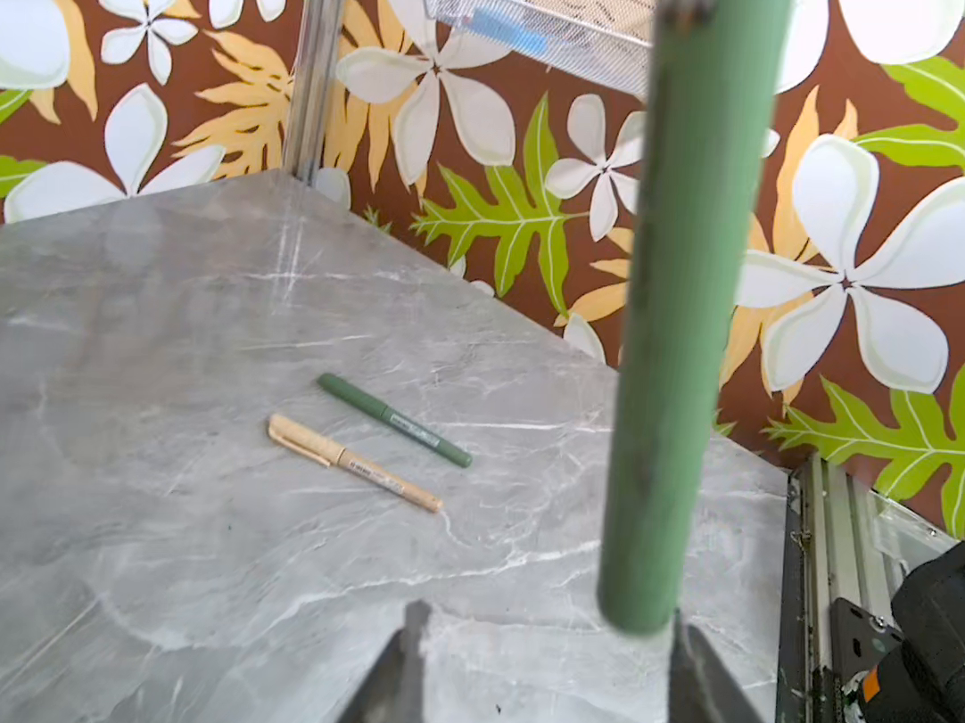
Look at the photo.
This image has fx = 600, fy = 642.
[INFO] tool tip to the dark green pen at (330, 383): 428 millimeters
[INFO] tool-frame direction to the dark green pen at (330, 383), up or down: down
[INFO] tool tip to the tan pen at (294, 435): 381 millimeters
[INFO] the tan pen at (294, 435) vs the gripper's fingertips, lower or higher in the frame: higher
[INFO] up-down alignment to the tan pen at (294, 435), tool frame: down by 173 millimeters
